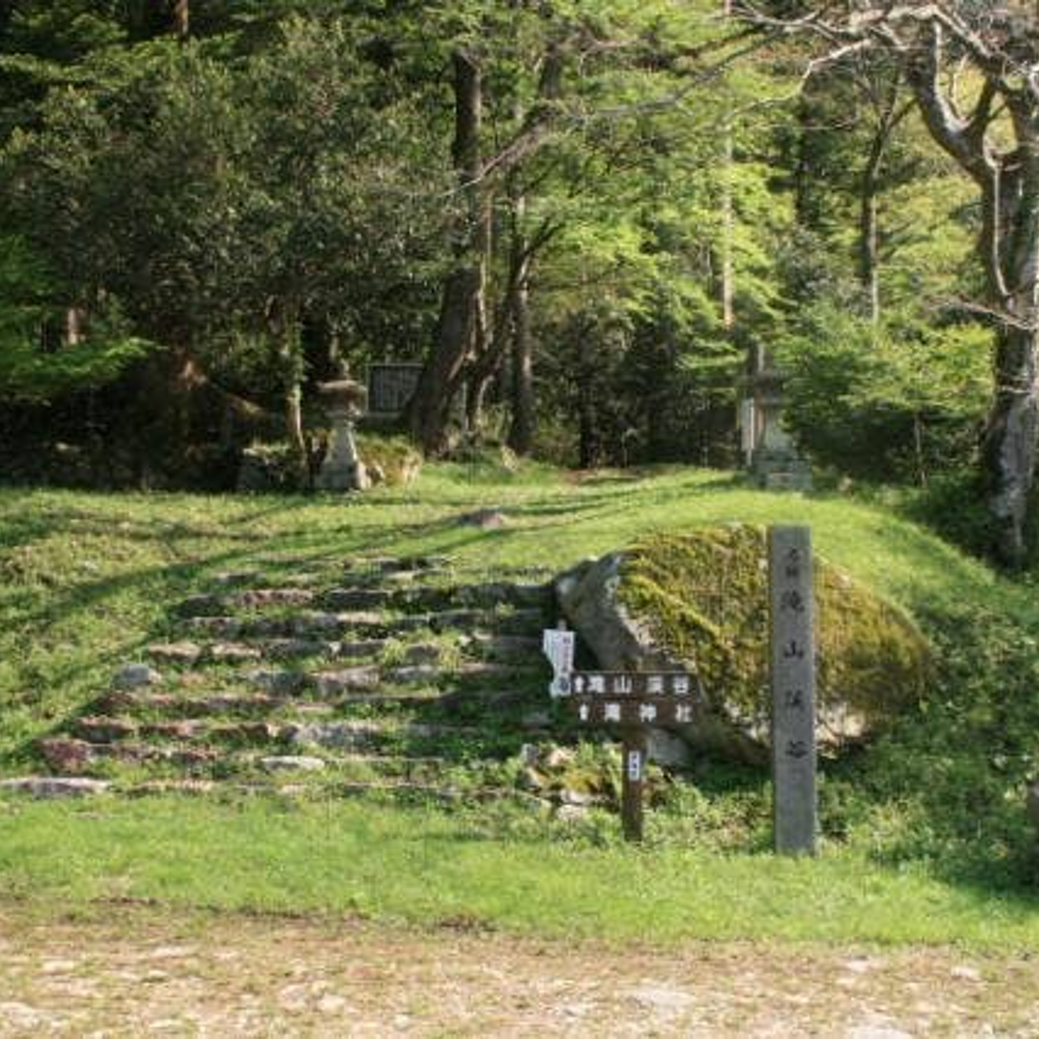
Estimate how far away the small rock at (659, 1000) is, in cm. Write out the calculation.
Opposite edges: (631, 997), (695, 1000)
Physical size ≈ 30.4 cm
Apparent size = sqrt((695 - 631)^2 + (1000 - 997)^2) = 64 px
Focal length ≈ 1270 px
Depth = focal length * physical size / apparent size = 1270 * 30.4 / 64 = 603.2 cm
